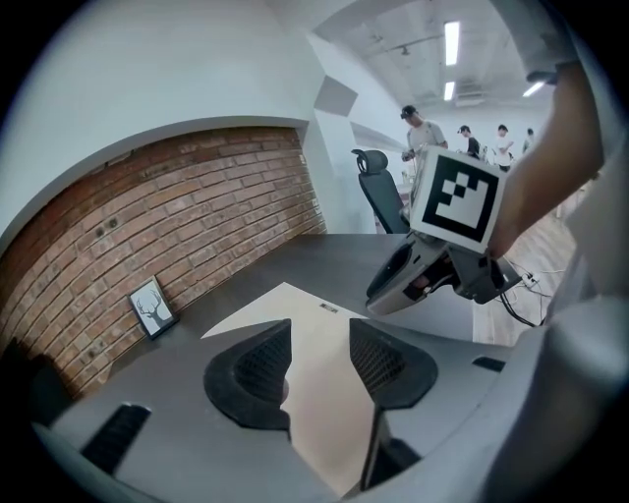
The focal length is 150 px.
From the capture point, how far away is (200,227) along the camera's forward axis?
20.77 inches

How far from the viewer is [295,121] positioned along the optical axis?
0.681m

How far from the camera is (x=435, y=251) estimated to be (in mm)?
109

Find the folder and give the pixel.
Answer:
(317,393)

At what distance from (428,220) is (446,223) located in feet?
0.045

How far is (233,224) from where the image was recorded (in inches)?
24.78

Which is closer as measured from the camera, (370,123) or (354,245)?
(354,245)

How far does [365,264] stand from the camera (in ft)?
1.371

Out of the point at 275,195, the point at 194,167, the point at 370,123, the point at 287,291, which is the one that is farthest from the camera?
the point at 370,123

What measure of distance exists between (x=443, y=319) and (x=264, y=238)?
765mm

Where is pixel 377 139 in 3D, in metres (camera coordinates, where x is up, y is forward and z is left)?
(1.508, 1.665, -0.826)

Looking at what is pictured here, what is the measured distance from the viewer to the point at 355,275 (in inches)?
15.23

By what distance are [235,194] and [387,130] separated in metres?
2.124

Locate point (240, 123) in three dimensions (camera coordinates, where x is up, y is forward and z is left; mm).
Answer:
(584, 509, 353)

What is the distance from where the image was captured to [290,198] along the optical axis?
0.850 metres

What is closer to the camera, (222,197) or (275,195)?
(222,197)

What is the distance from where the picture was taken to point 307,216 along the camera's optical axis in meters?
0.952

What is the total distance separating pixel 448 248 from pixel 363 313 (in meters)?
0.215
